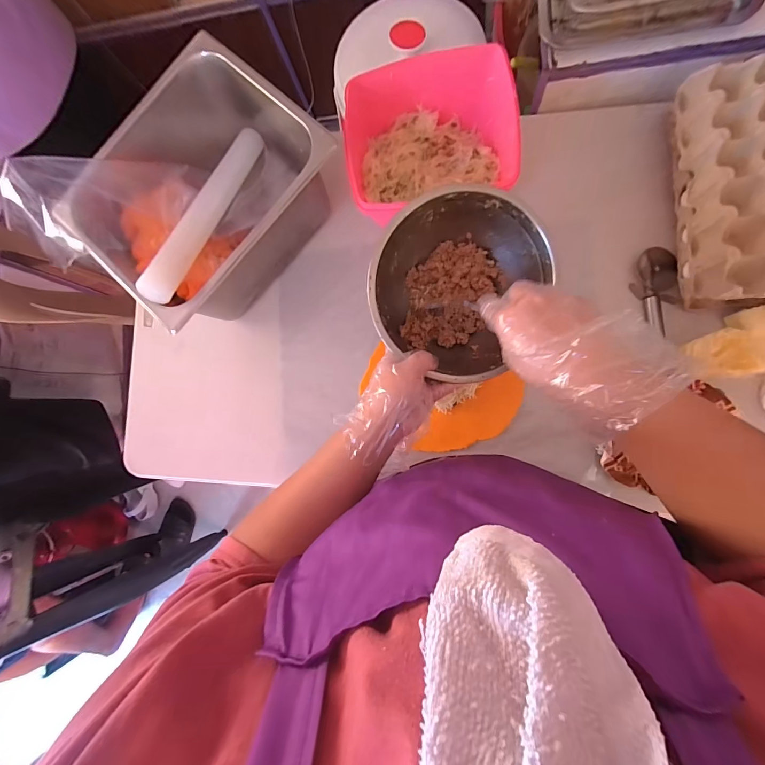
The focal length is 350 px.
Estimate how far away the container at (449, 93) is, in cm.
49.2
